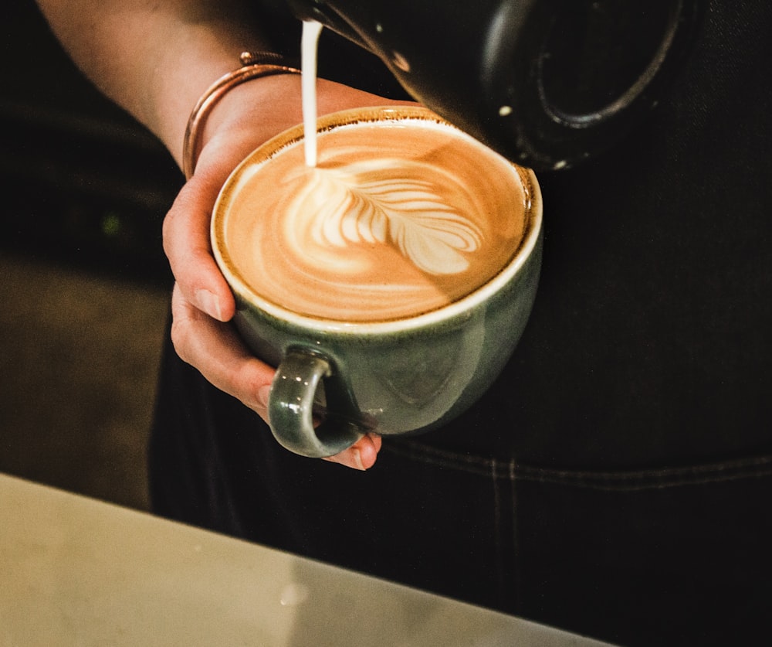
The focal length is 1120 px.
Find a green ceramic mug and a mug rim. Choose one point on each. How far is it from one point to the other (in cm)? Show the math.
Green ceramic mug: at (378, 271), depth ≈ 34.2 cm
Mug rim: at (377, 324), depth ≈ 31.0 cm
Gap across the image ≈ 1.6 cm
Depth gap = 34.2 - 31.0 = 3.2 cm
Total distance = √(gap across the image² + depth gap²) = √(1.6² + 3.2²) = 3.6 cm
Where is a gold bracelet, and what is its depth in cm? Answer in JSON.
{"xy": [219, 90], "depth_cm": 46.4}
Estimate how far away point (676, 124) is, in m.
0.374
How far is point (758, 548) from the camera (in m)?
0.402
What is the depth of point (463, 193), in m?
0.367
